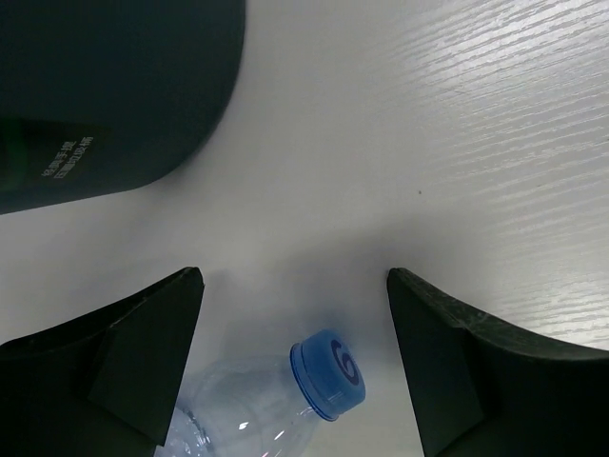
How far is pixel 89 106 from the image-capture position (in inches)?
3.88

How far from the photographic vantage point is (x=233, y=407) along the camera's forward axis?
7.34 inches

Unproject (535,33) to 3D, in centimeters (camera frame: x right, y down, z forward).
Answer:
(7.5, -6.6, 12.1)

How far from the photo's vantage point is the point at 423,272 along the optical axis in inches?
5.76

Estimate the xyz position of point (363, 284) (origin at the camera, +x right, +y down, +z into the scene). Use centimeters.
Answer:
(2.4, 2.1, 15.5)

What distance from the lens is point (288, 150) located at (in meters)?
0.16

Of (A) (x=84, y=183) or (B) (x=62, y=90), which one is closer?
(B) (x=62, y=90)

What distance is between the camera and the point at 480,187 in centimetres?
13.4

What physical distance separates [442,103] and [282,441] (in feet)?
0.55

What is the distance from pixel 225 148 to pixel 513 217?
0.12 m

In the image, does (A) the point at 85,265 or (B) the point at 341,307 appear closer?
(B) the point at 341,307

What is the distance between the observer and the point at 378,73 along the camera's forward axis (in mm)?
139

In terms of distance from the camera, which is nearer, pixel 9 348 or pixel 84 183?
pixel 9 348

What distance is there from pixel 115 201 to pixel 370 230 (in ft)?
0.43

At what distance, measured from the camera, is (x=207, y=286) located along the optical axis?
181 mm

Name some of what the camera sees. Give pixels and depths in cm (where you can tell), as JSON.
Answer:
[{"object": "bin", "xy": [104, 86], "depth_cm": 9.9}, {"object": "clear bottle", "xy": [253, 414]}]

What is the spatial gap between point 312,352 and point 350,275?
1.60 inches

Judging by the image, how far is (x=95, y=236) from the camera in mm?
200
